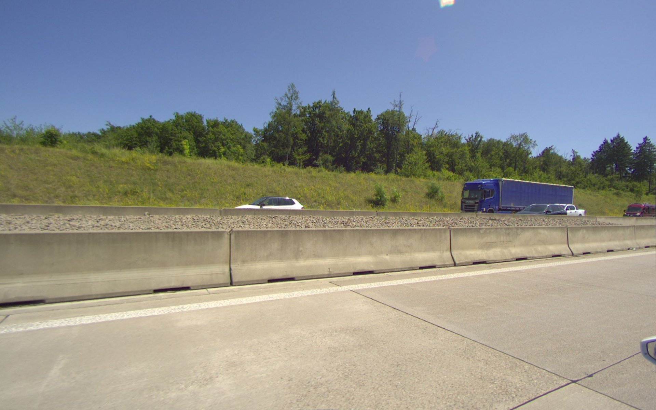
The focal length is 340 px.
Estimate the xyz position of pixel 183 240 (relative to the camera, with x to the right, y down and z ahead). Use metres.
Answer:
(-2.63, 0.57, 6.04)

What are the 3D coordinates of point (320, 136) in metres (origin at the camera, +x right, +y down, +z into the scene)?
(-2.08, -14.82, 72.84)

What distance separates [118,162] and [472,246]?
102 ft

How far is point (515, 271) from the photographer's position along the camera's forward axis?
26.2 ft

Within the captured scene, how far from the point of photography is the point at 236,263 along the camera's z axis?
21.2 feet

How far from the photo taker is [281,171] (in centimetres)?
3820

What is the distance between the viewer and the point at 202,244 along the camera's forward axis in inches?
245

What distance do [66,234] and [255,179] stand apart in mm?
29975

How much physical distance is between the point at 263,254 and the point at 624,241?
16.3 metres

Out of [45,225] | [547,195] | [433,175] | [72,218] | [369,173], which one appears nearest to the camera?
[45,225]

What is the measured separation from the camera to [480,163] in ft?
183

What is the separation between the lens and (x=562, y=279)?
7.18 meters

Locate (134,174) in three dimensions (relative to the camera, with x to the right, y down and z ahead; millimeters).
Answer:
(-17028, -2760, 29248)

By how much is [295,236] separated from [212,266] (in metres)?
1.73

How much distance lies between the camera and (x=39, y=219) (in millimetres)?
6381

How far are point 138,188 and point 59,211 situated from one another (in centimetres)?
2245

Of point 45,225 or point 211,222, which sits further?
point 211,222

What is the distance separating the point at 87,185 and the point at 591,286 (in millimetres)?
31020

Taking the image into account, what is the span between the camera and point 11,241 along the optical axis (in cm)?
491

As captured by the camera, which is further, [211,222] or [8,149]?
[8,149]

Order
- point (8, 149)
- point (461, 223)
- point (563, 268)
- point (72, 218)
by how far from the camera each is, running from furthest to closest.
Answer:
point (8, 149) > point (461, 223) > point (563, 268) > point (72, 218)

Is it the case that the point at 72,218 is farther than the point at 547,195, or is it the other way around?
the point at 547,195

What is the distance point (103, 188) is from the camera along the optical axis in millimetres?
26265
